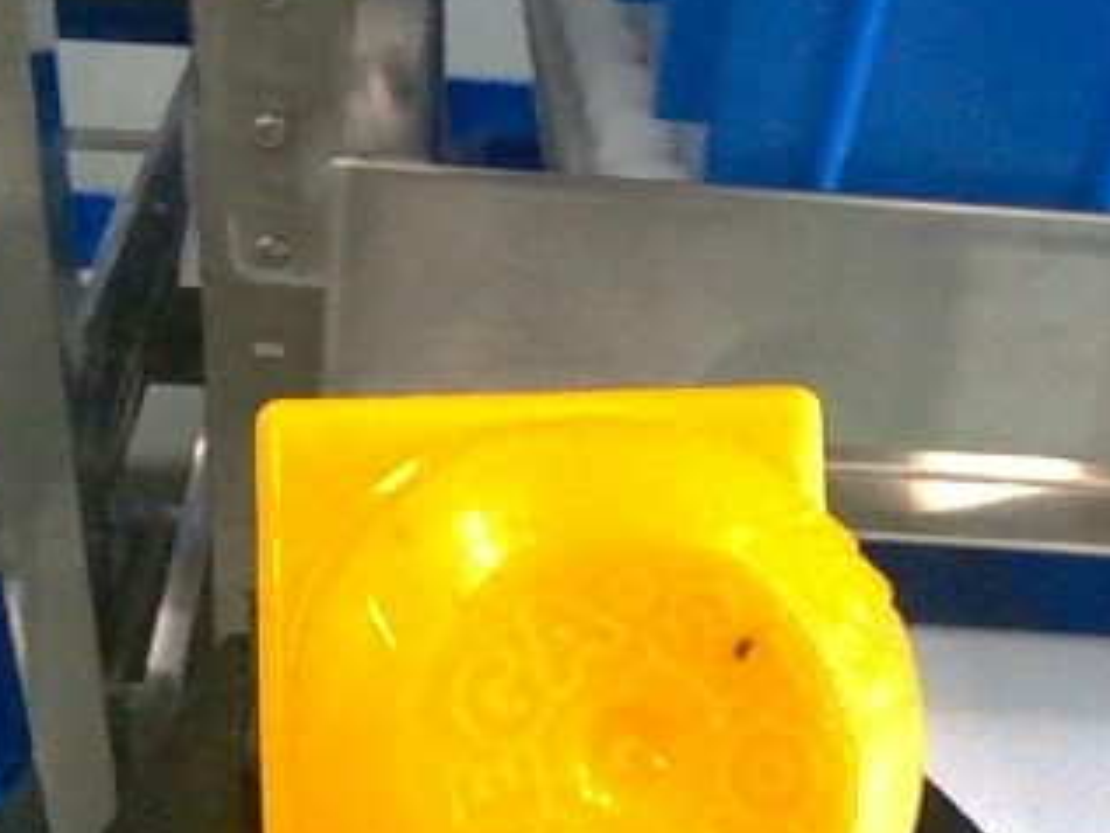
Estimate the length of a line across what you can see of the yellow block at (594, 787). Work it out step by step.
Physical size ≈ 3.2 cm
Edge pixels: (264, 792), (922, 783)
Apparent size = √((922 − 264)² + (792 − 783)²) = 658 px
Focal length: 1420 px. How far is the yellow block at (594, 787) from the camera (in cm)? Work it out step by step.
Depth = focal length × physical size / apparent size = 1420 × 3.2 / 658 = 6.9 cm
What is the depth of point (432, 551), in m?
0.069
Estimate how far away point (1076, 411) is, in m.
0.353
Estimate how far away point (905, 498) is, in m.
0.373
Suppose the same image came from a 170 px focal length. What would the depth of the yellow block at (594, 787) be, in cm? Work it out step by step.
Depth = focal length × physical size / apparent size = 170 × 3.2 / 658 = 0.8 cm
